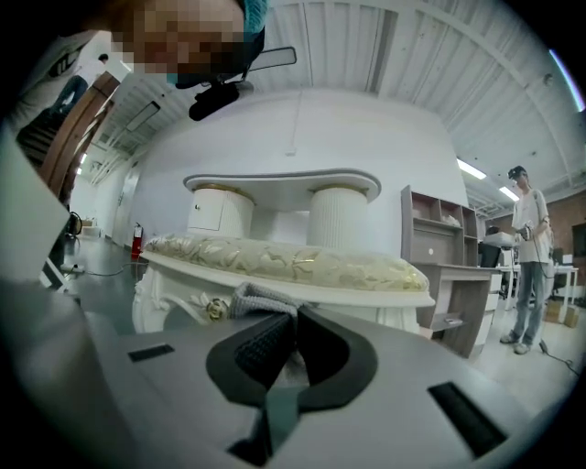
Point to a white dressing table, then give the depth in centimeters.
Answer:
[284, 188], 66.9 centimeters

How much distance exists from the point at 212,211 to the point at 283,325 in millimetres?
744

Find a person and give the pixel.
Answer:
[530,256]

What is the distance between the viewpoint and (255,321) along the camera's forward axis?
7.7 centimetres

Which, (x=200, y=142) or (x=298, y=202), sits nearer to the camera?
(x=298, y=202)

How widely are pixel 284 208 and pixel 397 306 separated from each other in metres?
0.97

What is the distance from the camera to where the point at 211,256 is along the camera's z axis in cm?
12.1

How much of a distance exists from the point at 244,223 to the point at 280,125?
1229mm

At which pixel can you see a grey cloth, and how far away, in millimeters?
[260,298], 94 millimeters

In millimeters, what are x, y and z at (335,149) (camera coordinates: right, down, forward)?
(357, -810, 1122)

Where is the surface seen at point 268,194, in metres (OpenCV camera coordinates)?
(-0.161, -0.251, 0.772)

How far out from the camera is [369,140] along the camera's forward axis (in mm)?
1091

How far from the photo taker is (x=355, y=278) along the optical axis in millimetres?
100

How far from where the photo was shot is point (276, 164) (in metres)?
1.18

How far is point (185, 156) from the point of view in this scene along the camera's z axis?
1418 millimetres

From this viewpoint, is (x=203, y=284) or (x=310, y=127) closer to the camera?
(x=203, y=284)

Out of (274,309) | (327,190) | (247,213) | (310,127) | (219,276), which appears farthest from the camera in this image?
(310,127)

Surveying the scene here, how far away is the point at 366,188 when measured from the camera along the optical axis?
54.4 centimetres

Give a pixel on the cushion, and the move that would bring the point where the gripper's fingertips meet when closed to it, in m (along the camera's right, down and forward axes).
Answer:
[284, 258], offset (-0.003, -0.036, 0.005)

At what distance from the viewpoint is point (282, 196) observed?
78.2cm

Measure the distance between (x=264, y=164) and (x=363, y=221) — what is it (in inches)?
42.19
